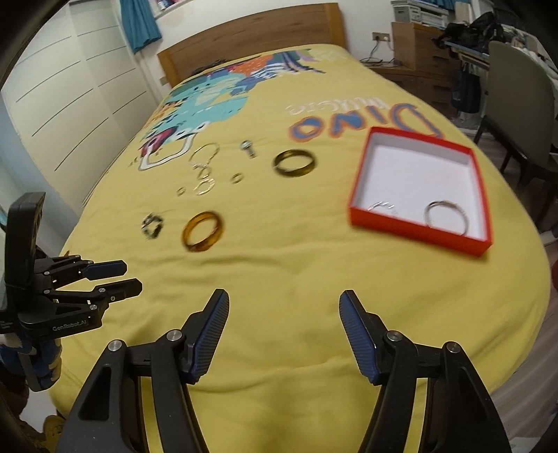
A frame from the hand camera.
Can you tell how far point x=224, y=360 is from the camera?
It's roughly 20.4 cm from the lens.
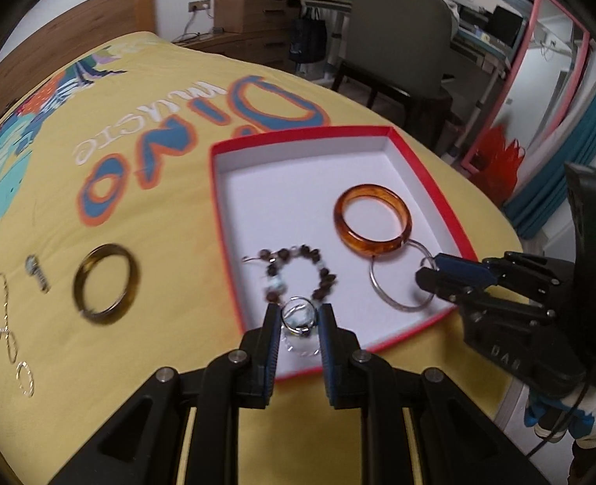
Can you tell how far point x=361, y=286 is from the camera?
It's roughly 19.2 cm from the lens.
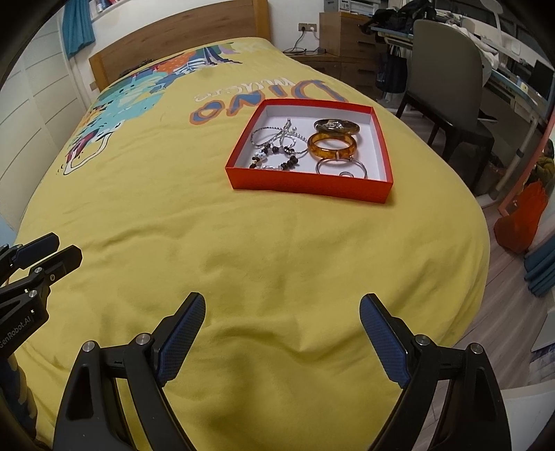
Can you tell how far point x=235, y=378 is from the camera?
It's roughly 13.9 cm from the lens.
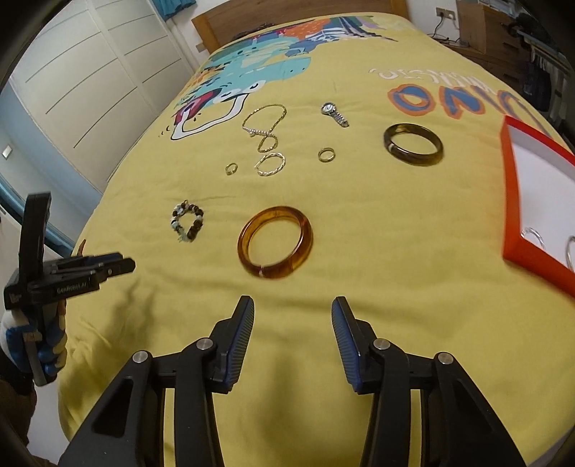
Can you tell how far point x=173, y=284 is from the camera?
It's roughly 23.6 cm from the lens.
